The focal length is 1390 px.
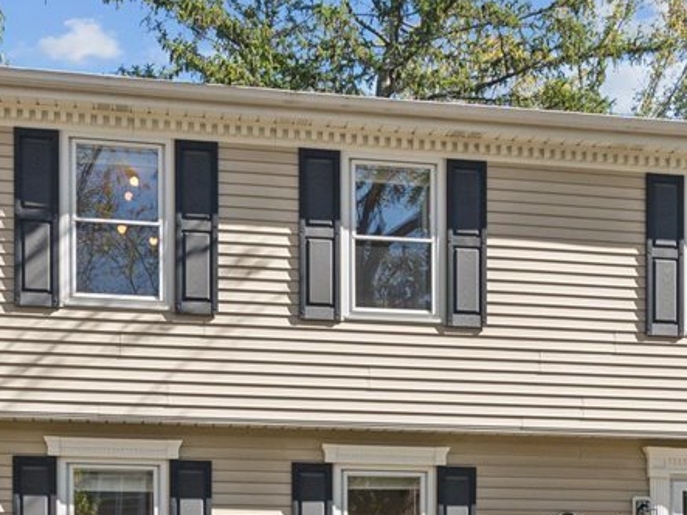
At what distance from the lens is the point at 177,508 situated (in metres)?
11.9

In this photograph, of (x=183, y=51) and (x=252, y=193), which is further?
(x=183, y=51)

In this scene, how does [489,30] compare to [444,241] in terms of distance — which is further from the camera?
[489,30]

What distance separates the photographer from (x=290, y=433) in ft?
40.2

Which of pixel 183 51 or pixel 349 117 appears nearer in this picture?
pixel 349 117

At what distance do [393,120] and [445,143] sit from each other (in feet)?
1.84

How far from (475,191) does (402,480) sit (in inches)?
107

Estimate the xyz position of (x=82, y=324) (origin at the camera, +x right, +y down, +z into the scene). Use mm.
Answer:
(-2224, 580, 11860)

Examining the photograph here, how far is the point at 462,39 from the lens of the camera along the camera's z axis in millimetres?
23658

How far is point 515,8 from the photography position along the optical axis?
78.3 ft

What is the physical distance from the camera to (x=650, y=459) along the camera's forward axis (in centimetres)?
1287

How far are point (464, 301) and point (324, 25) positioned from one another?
11.8 m

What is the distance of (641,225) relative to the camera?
13068mm

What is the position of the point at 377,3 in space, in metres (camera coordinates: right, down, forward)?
(0.58, -4.25, 23.62)

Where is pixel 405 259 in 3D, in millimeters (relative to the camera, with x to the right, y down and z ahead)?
(565, 25, 12625)

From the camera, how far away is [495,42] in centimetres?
2364

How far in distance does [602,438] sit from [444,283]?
206cm

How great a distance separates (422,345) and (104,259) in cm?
292

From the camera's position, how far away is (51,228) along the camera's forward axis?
11.9 m

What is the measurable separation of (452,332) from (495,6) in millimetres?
12140

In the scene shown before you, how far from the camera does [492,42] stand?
77.5 feet
